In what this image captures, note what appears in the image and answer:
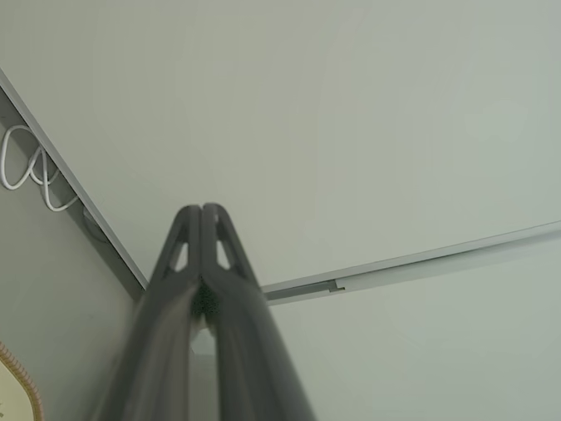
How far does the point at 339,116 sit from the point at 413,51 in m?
0.148

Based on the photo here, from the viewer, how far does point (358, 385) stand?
1.182 metres

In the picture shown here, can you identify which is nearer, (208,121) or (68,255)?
(208,121)

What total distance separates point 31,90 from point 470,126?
0.761m

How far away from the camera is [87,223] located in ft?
2.881

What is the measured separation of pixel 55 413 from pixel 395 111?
2.544 feet

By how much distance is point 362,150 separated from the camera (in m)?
0.754

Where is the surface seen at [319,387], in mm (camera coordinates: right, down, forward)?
(105, 492, 1185)

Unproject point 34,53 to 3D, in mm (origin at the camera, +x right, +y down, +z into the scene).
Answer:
(-402, -259, 597)

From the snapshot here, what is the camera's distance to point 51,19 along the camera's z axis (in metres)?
0.569

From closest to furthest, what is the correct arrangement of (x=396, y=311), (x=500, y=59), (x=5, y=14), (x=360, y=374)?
(x=5, y=14), (x=500, y=59), (x=396, y=311), (x=360, y=374)

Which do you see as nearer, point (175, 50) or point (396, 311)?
point (175, 50)

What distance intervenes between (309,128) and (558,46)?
1.278 feet

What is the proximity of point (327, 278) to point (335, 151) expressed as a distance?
1.074 feet

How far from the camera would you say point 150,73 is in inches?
25.02

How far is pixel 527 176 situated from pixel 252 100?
1.712 ft

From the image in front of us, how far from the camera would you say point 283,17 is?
0.603 metres

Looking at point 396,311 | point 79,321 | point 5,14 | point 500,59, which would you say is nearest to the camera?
point 5,14

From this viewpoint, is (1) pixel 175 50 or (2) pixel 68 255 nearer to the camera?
(1) pixel 175 50

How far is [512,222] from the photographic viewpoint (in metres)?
0.869

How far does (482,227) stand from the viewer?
2.874 feet

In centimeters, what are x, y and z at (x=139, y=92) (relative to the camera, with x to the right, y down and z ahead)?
(-23.8, -20.1, 65.3)

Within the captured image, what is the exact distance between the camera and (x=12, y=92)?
63.3 centimetres
